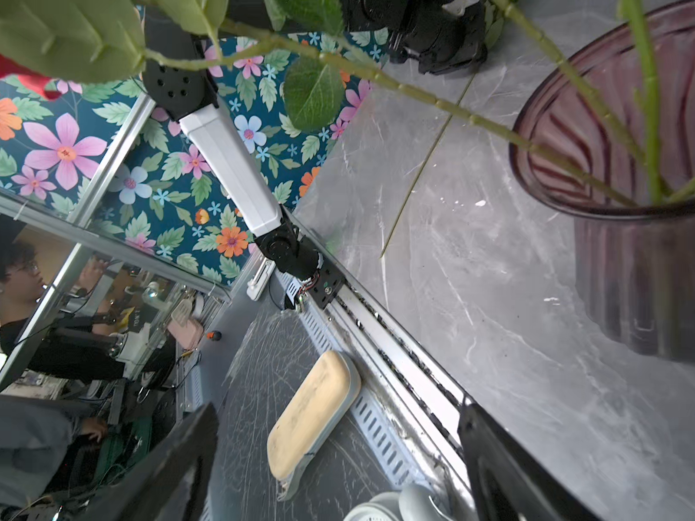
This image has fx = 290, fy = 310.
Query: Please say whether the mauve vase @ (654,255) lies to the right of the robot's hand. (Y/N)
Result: Y
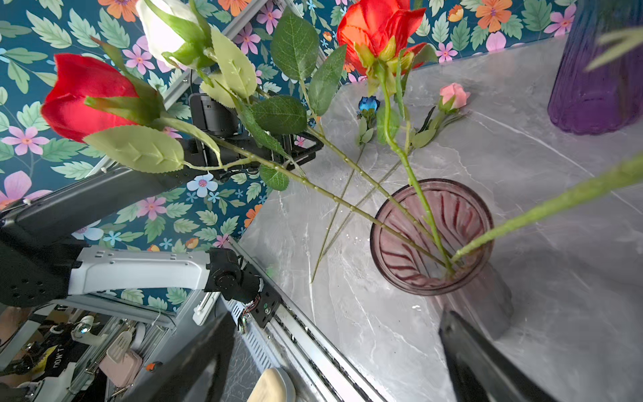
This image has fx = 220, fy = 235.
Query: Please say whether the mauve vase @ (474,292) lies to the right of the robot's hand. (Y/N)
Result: Y
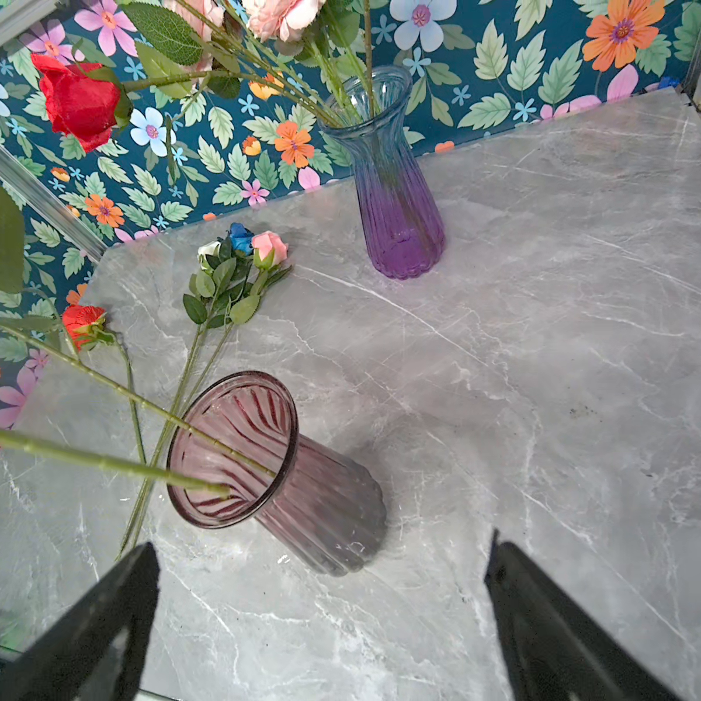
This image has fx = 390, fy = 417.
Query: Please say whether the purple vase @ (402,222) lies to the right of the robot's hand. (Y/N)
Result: Y
